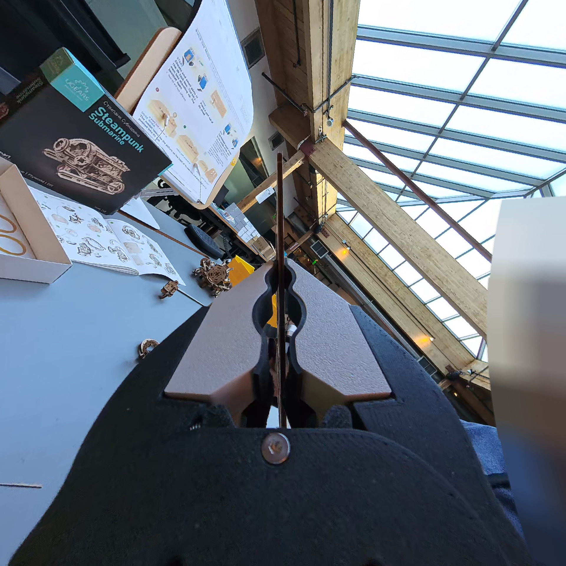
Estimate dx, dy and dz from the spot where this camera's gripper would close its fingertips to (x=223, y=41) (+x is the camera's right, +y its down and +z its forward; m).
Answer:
(-0.131, -0.520, 0.373)

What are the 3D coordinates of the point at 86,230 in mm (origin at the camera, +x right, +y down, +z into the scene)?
(-305, -82, 369)

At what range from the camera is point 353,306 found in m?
0.096

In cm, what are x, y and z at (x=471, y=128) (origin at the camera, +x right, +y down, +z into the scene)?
(360.4, -295.2, 453.3)

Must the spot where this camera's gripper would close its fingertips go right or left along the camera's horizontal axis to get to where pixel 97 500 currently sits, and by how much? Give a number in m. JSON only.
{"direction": "left", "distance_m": 0.033}

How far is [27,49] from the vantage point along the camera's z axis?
83.8 centimetres

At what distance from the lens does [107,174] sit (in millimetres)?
408

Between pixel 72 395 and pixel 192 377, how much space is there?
0.214 meters

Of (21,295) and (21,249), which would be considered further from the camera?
(21,249)

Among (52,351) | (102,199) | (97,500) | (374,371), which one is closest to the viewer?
(97,500)

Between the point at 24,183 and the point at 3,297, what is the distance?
161 millimetres

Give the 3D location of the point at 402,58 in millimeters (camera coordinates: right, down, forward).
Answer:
(1924, -3609, 3813)

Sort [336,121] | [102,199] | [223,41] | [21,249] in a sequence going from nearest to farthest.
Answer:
[21,249] < [102,199] < [223,41] < [336,121]

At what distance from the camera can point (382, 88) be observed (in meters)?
4.240

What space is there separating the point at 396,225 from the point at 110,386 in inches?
201.44

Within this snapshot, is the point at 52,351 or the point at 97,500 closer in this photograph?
the point at 97,500

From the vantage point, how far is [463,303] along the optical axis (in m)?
4.197

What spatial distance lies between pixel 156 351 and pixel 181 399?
2.1cm

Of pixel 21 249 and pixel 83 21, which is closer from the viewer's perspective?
pixel 21 249

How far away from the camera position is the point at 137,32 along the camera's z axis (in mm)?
3047

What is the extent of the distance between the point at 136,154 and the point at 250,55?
17.099 ft

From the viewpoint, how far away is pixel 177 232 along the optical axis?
80.9 cm

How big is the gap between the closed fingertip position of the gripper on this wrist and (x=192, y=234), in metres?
0.830

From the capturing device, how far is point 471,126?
14.745 feet

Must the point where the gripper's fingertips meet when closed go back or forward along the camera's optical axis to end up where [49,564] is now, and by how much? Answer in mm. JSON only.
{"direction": "back", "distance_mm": 116}

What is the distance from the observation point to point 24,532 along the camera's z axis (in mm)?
135

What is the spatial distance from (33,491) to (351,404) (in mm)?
216
